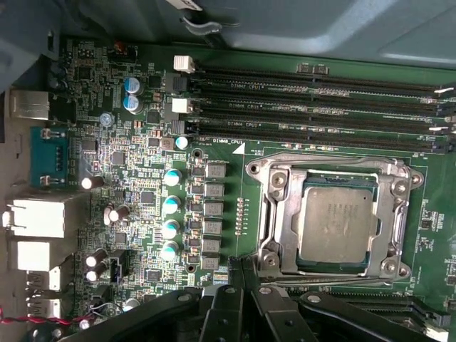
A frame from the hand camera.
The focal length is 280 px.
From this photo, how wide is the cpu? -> The real width of the cpu is roughly 1.7 inches.
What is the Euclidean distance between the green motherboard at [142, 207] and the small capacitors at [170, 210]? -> The Euclidean distance from the green motherboard to the small capacitors measures 0.7 inches.
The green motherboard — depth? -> From the lens, the green motherboard is about 6.4 inches away.
